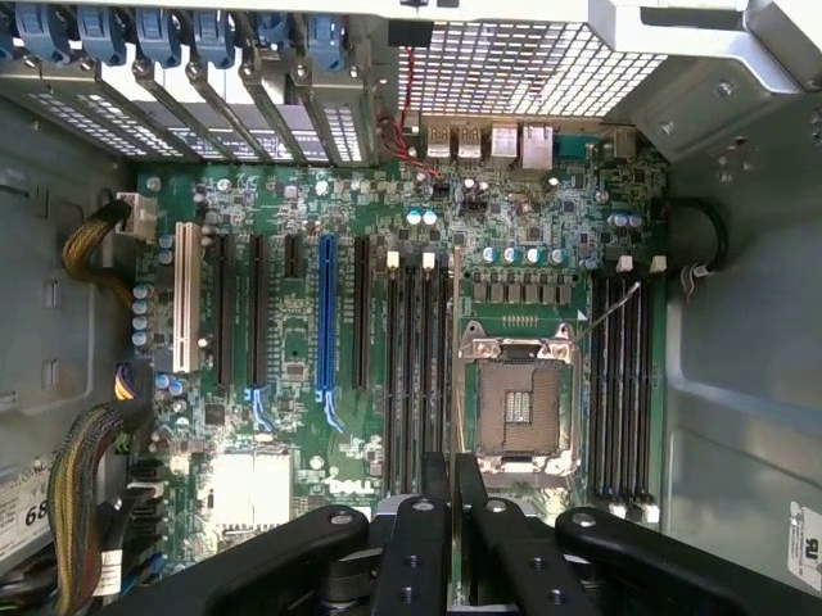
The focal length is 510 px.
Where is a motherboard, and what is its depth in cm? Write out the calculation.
Location: (341, 324)
Opposite edges: (153, 368), (663, 332)
Size in pixels = sqrt((663 - 153)**2 + (368 - 332)**2) = 511 px
True size ~ 30.6 cm
Distance from the camera = focal length * true size / size in pixels = 510 * 30.6 / 511 = 30.5 cm
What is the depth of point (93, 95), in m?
0.206
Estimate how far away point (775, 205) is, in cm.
22.3
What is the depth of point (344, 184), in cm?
30.4
